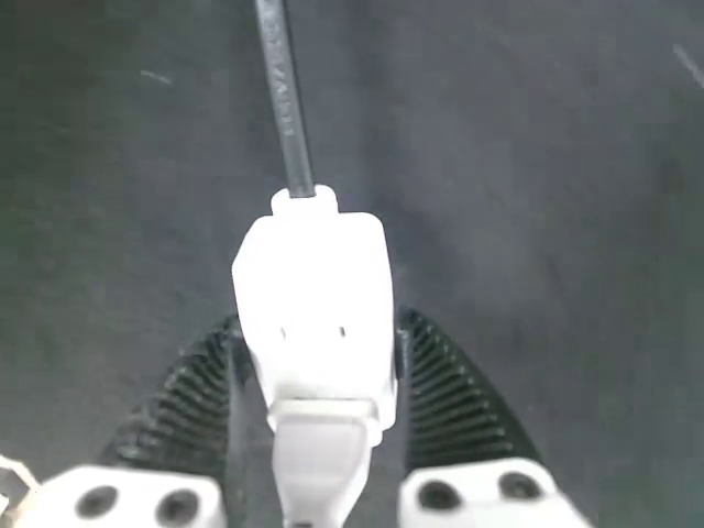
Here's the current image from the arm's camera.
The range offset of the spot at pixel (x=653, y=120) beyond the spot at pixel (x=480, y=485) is 2 inches.
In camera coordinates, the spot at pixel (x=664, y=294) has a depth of 6 inches.
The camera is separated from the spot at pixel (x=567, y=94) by 5 inches.
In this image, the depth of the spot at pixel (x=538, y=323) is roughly 6 inches.
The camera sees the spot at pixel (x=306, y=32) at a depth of 4 inches.
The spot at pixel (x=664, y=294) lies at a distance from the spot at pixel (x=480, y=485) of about 4 inches.
